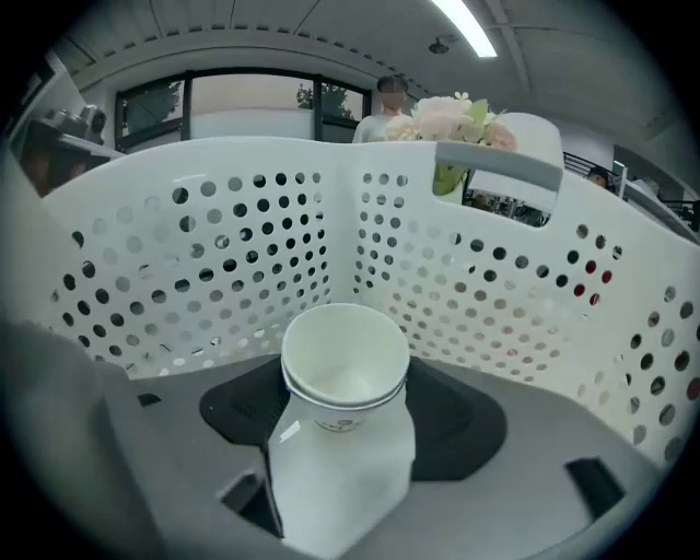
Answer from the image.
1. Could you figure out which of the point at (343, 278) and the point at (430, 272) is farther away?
My answer is the point at (343, 278).
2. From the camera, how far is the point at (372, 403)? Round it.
The depth is 7cm.
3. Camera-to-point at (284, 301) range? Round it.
Depth: 13cm.
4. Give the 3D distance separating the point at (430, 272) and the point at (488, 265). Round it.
Just about 4cm.
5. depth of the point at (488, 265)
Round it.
9cm or so.
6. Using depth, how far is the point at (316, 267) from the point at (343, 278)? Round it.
Roughly 4cm.
